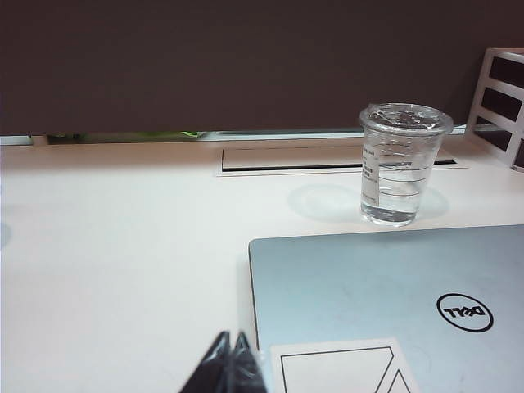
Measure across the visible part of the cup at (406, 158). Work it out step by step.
Actual span ≈ 13.5 cm
Opposite edges: (406, 104), (406, 223)
Span in the image = 223 - 104 = 119 px
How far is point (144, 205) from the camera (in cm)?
46.8
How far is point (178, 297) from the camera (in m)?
0.327
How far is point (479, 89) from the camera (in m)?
0.653
